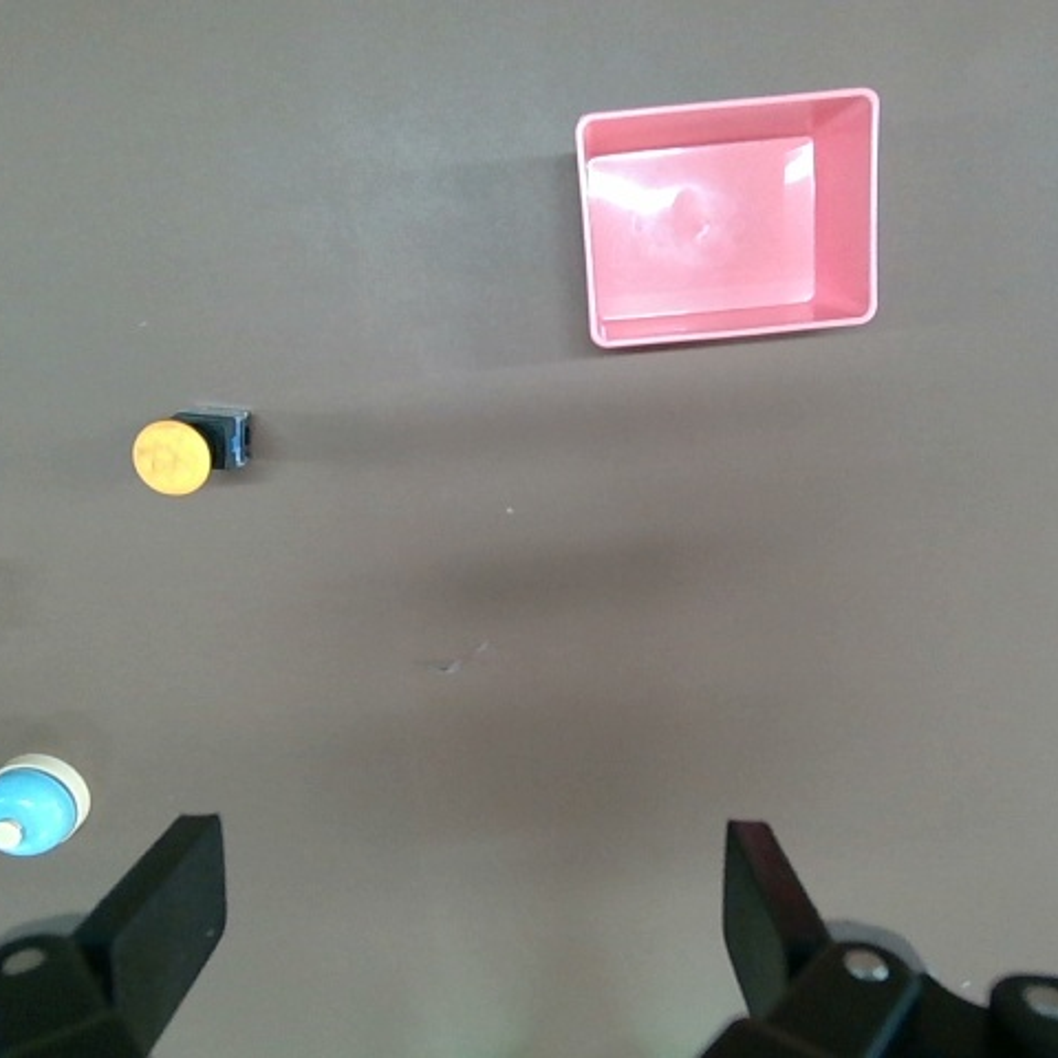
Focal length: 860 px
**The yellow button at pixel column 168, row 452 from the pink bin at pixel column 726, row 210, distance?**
32.9 centimetres

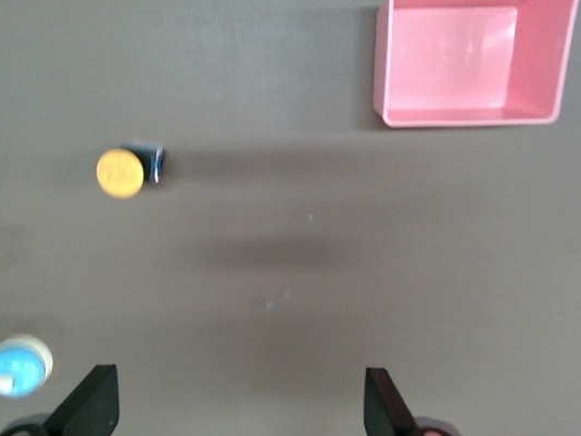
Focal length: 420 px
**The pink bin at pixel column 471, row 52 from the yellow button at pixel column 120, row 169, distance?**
33.7 centimetres

